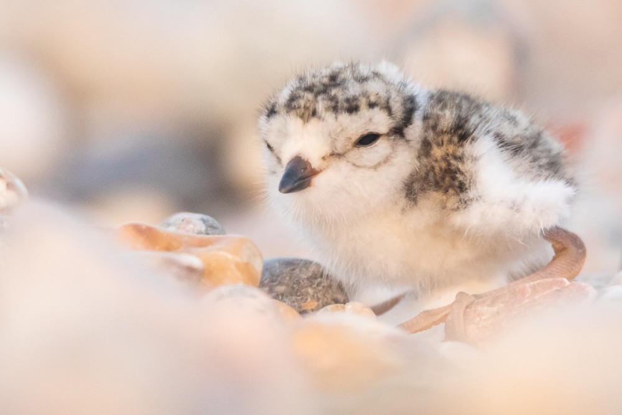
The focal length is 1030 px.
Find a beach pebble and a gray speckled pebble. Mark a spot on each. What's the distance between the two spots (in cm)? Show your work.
Beach pebble: pixel (206, 248), depth: about 16.7 cm
Gray speckled pebble: pixel (301, 284), depth: about 18.4 cm
Gap across the image: about 1.7 cm
Depth gap = 18.4 - 16.7 = 1.7 cm
Distance = sqrt(gap across the image^2 + depth gap^2) = sqrt(1.7^2 + 1.7^2) = 2.4 cm
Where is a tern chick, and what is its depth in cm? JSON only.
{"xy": [411, 181], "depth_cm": 17.1}
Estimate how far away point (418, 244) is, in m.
0.174
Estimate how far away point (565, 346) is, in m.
0.123
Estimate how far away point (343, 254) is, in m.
0.182
